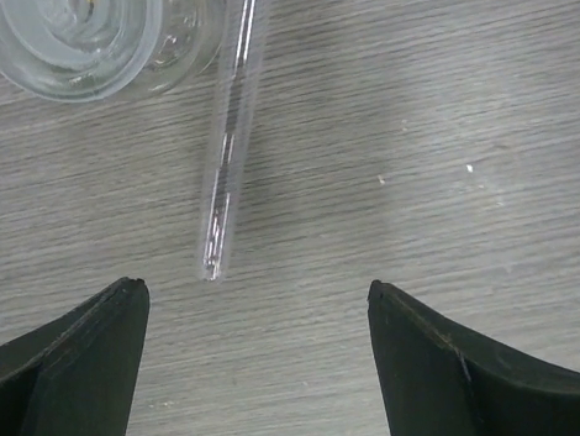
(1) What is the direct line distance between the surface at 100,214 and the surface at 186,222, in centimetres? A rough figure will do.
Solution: It's about 4 centimetres.
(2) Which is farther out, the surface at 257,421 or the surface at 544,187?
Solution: That would be the surface at 257,421.
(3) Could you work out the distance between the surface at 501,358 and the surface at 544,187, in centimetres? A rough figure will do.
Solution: ~13 centimetres
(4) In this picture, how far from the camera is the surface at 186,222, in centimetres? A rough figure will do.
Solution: It's about 20 centimetres away.
